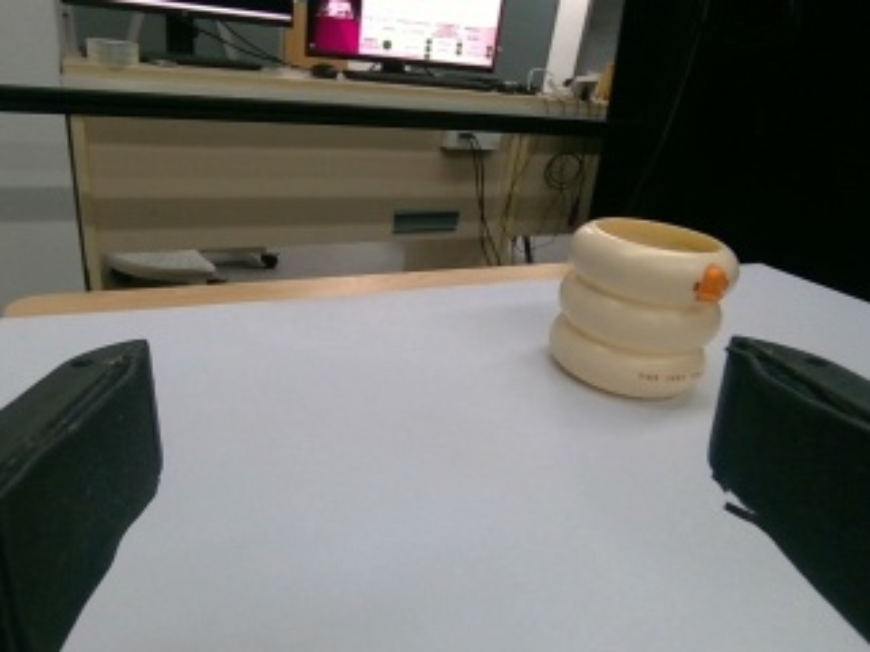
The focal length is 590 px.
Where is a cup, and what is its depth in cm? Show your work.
Location: (651, 278)
Edge pixels: (560, 288), (718, 327)
Span in the image = sqrt((718 - 560)^2 + (327 - 288)^2) = 163 px
True span: about 9.8 cm
Distance from the camera = focal length * true span / span in the image = 590 * 9.8 / 163 = 35.5 cm
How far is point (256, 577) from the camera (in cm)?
23.1
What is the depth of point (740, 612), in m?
0.23
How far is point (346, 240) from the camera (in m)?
1.65
